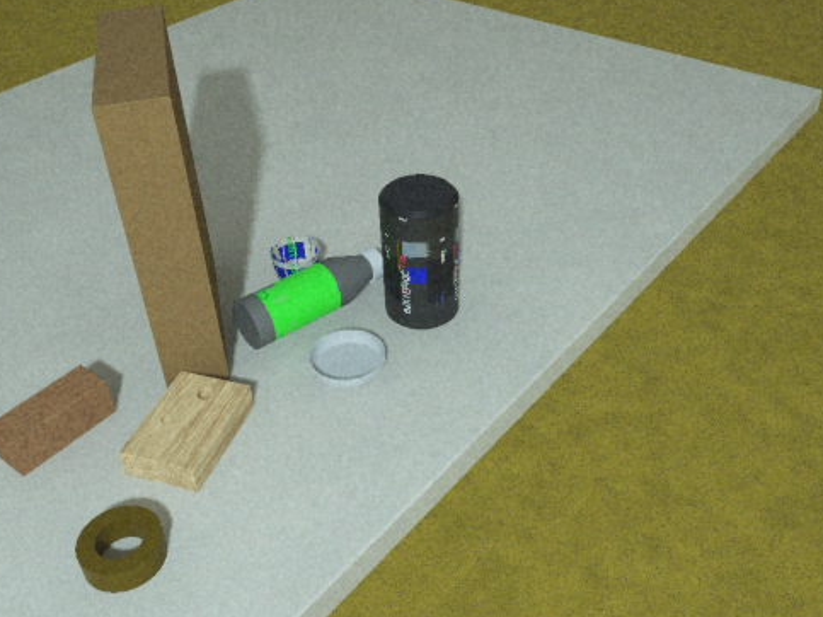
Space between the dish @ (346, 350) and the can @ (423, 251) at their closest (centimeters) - 3 centimetres
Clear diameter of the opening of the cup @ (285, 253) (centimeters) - 4 centimetres
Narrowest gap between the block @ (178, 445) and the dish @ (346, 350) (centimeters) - 5 centimetres
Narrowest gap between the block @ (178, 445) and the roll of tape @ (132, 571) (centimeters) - 4 centimetres
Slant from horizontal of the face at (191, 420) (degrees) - 0 degrees
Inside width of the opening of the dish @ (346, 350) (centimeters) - 6 centimetres
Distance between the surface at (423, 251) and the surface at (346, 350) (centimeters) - 11 centimetres
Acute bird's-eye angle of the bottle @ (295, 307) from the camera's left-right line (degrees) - 39 degrees
